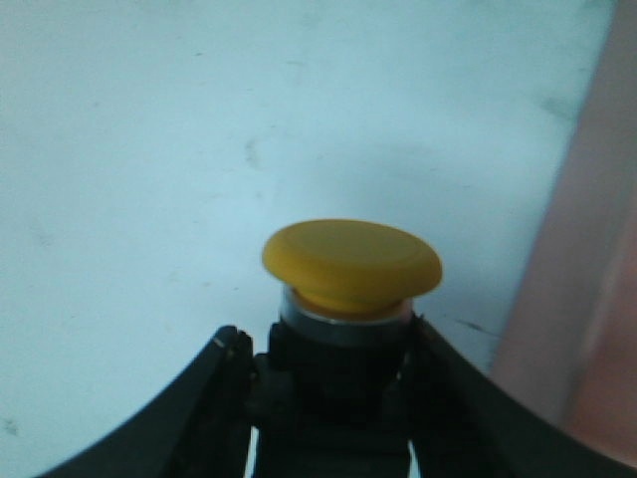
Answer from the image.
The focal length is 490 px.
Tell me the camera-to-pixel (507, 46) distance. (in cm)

24.8

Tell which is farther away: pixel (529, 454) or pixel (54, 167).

pixel (54, 167)

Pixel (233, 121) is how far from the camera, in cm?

26.9

